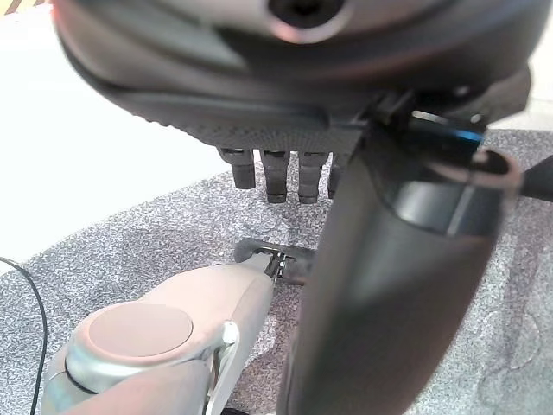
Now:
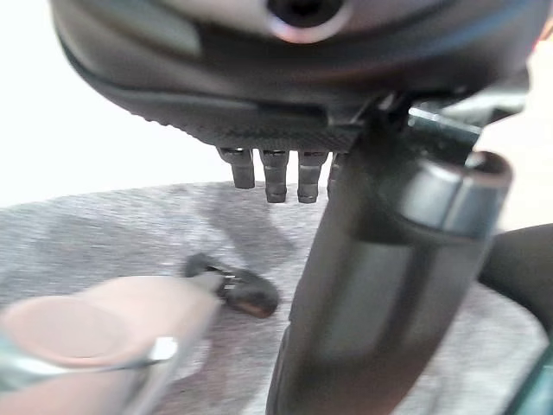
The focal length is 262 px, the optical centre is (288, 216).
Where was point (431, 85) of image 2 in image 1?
on the gripper
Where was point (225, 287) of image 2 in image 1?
[278, 265]
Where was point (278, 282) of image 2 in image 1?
hidden
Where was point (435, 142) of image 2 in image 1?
on the gripper
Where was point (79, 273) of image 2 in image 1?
[149, 277]
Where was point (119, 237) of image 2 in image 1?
[172, 239]
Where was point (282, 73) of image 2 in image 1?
on the gripper
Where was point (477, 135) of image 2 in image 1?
on the gripper
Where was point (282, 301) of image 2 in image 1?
hidden
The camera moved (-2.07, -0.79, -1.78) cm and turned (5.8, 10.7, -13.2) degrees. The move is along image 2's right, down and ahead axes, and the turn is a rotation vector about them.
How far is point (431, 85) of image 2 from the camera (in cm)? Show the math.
Match in image 1: it moves with the camera, so can't triangulate
Depth by eye ≈ 4.9 cm
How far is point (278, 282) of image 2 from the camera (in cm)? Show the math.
Match in image 1: hidden, so can't triangulate
Depth by eye ≈ 51.9 cm
